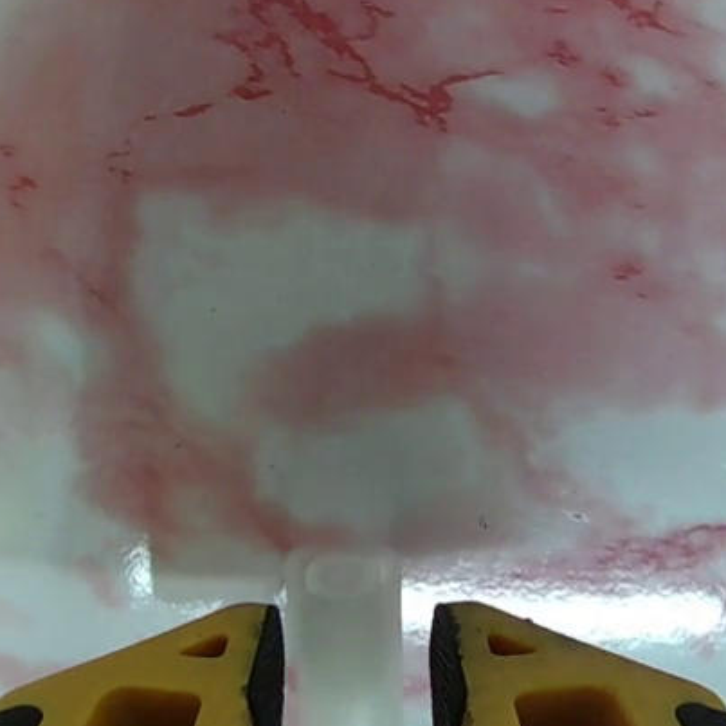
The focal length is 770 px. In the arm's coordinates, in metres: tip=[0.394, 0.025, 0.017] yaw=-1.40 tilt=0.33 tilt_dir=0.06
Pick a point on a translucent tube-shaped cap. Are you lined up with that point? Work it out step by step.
Translucent tube-shaped cap: pixel (341, 597)
Spot straight below the gripper: (370, 584)
Error right in the picture ≈ -0.004 m
Error up in the picture ≈ -0.002 m
Picture right, in the arm's axes = (cos(yaw), sin(yaw)) = (cos(-1.40), sin(-1.40)) = (0.170, -0.985)
Picture up, in the arm's axes = (-sin(yaw), cos(yaw)) = (0.985, 0.170)
Move = error right · picture right + error up · picture up = -0.004 · (0.170, -0.985) + (-0.002) · (0.985, 0.170) = (-0.003, 0.004) m
New position = tip + move = (0.394, 0.025) + (-0.003, 0.004) = (0.391, 0.029) m
Distance to move = √((-0.003)² + 0.004²) = 0.005 m
Lined up (within 0.02 m)? 0.005 < 0.02, so yes
